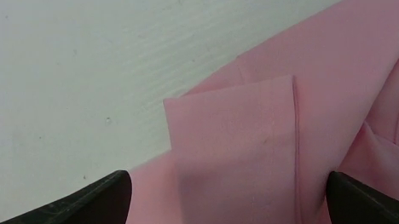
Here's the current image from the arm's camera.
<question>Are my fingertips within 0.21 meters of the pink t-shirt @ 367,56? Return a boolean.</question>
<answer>true</answer>
